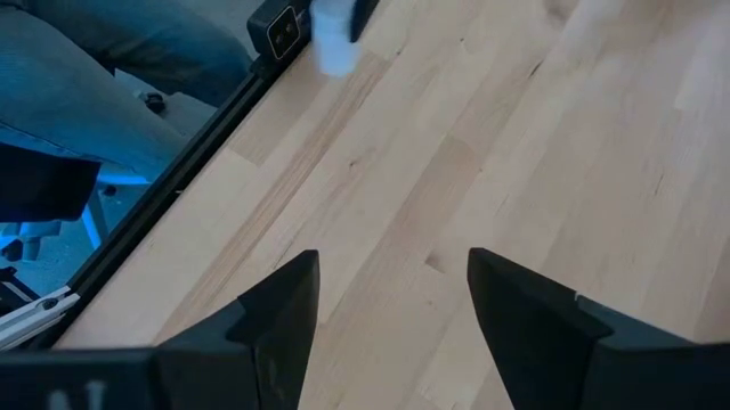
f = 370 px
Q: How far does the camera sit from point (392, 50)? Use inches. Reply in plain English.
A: In this image, the depth of point (392, 50) is roughly 16.7 in.
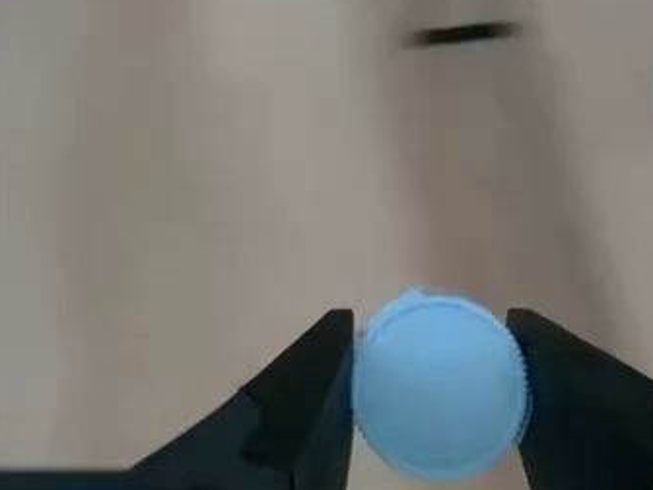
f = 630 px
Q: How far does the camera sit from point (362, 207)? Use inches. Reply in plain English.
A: In this image, the depth of point (362, 207) is roughly 15.0 in.
